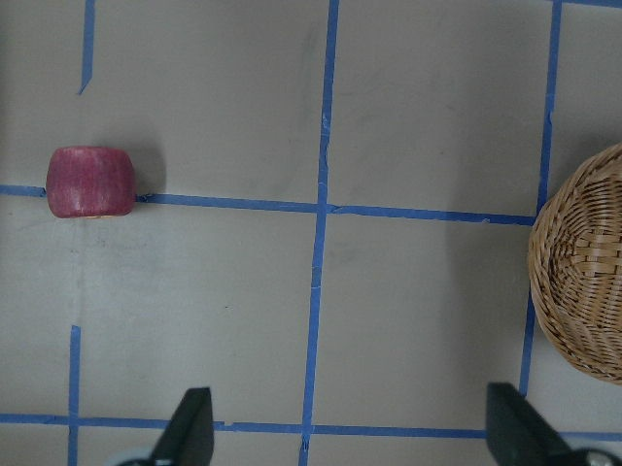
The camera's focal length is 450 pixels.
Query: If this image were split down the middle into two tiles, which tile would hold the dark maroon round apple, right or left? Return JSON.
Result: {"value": "left"}
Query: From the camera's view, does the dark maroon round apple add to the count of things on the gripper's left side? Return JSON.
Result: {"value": "yes"}
